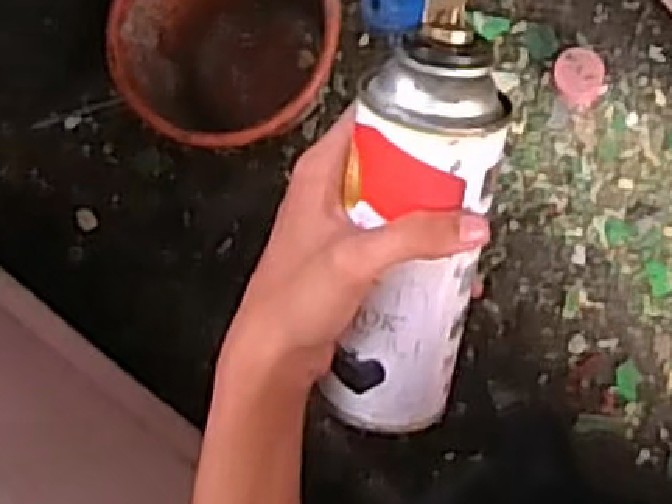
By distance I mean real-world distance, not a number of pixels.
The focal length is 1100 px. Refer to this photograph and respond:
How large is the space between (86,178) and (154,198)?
0.116 meters

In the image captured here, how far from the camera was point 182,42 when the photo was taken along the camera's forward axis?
1.421 metres

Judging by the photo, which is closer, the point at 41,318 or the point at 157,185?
the point at 41,318

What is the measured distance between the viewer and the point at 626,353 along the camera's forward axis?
137.3cm

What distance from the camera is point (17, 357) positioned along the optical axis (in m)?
0.910

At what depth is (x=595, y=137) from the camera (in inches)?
54.63

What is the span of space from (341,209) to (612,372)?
3.168ft

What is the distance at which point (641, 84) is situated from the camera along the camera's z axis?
4.529ft

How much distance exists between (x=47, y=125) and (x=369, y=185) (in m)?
1.105

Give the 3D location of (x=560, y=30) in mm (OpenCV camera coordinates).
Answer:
(292, -288, 1418)

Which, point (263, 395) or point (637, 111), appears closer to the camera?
point (263, 395)

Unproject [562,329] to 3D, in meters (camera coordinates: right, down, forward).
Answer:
(0.285, 0.097, 1.384)

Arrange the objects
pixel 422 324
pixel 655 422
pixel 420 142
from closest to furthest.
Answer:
pixel 420 142, pixel 422 324, pixel 655 422

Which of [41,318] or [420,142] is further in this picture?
[41,318]

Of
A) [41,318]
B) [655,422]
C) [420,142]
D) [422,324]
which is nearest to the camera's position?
[420,142]

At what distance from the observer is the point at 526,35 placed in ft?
4.674

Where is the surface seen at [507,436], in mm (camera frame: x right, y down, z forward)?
(219, 234, 1404)

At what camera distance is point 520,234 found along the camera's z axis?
140.0cm

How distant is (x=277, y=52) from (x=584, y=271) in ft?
1.642

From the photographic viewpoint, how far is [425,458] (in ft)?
4.712

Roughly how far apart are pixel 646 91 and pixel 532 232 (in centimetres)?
22.9

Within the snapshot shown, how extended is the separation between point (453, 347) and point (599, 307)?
0.908 m

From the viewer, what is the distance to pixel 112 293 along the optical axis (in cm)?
146.2
